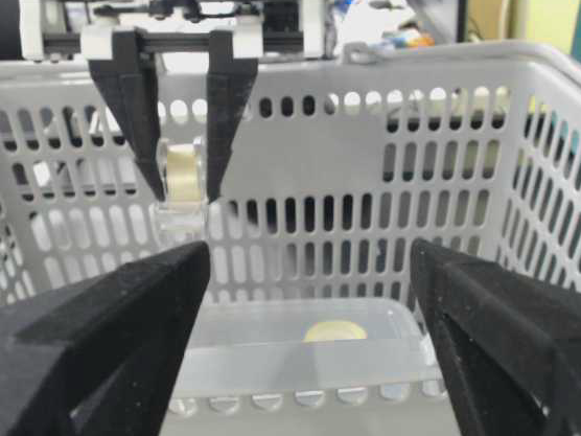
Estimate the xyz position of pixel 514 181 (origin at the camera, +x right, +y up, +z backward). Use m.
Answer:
(0.151, 0.025, -0.458)

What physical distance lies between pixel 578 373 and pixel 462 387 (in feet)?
0.150

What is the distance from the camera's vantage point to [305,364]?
253mm

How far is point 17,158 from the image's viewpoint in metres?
0.448

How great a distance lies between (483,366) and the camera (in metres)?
0.124

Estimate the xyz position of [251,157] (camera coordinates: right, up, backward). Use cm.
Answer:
(-2.6, 4.0, -44.9)

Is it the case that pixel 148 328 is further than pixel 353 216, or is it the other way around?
pixel 353 216

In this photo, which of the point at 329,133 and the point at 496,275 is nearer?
the point at 496,275

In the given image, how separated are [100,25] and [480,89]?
24.2 cm

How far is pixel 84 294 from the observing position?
0.355ft

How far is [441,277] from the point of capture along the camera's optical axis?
13.0cm

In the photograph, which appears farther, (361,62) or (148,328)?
(361,62)

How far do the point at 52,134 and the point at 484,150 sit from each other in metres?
0.285

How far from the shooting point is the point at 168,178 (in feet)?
1.108

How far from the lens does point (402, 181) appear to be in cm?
45.9

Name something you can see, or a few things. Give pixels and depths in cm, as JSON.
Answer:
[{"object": "dispenser", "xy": [182, 185], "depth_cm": 34.0}, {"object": "tub", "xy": [311, 358], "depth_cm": 25.5}]

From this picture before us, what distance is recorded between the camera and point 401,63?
16.69 inches
